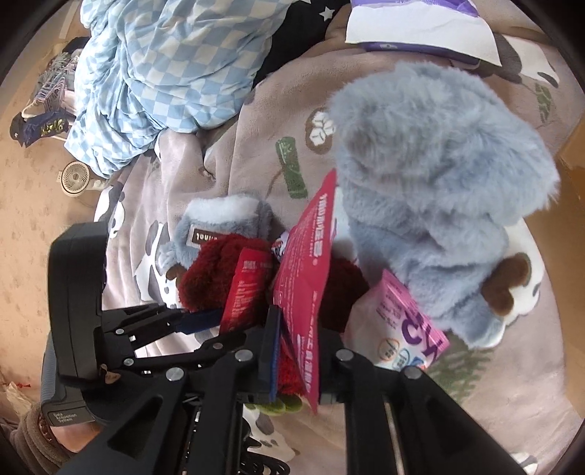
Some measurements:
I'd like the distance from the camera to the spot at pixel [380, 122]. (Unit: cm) approximately 6.2 centimetres
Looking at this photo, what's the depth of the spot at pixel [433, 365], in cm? approximately 14.2 centimetres
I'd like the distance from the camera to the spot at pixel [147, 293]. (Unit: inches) approximately 14.7 inches
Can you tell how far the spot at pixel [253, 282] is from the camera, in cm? approximately 14.9 centimetres
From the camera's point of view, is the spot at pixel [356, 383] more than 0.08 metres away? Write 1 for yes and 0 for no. 0
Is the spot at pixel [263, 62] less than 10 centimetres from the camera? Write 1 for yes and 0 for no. 0
